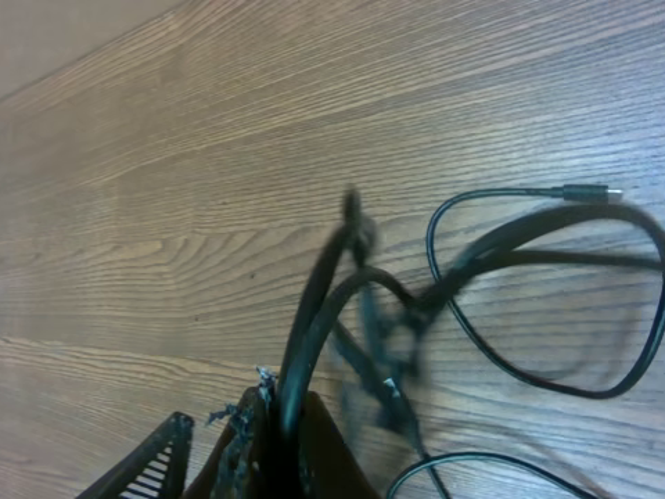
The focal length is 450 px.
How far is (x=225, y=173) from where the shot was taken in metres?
0.427

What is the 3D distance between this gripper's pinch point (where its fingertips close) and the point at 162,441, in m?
0.198

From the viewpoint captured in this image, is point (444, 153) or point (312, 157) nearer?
point (444, 153)

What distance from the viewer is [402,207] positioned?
33.9cm

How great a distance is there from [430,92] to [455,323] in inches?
6.55

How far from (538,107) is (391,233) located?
0.414 ft

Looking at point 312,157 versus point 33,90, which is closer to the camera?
point 312,157

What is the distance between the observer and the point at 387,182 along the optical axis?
13.60 inches

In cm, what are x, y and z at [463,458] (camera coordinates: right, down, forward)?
(8.7, 14.0, 31.1)

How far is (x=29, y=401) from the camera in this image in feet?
1.936

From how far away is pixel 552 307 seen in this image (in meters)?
0.290

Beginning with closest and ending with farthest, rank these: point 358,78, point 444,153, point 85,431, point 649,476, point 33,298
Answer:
point 649,476 → point 444,153 → point 358,78 → point 85,431 → point 33,298

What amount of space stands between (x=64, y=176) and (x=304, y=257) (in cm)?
39.9

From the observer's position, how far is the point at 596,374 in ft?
0.908

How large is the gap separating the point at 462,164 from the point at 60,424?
57.5 centimetres

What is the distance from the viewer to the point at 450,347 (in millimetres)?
318

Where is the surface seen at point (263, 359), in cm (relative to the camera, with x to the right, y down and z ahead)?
(-6.1, 9.7, 39.5)

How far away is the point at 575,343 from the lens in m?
0.283

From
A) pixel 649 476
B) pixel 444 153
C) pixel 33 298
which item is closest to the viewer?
pixel 649 476

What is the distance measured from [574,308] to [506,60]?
16.6cm

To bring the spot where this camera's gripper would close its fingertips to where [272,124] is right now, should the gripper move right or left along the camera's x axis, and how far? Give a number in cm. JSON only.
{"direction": "left", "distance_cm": 4.6}

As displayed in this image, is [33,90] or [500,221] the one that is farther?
[33,90]

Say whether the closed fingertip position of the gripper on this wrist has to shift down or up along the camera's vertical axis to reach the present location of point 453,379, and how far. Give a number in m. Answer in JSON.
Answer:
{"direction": "down", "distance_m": 0.054}

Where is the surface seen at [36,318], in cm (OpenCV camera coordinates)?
(-41.2, 9.6, 58.9)

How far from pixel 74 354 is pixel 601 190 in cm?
57.7

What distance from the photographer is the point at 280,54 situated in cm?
40.1

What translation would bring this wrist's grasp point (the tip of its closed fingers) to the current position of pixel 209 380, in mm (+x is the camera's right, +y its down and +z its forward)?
(-110, 92, 331)
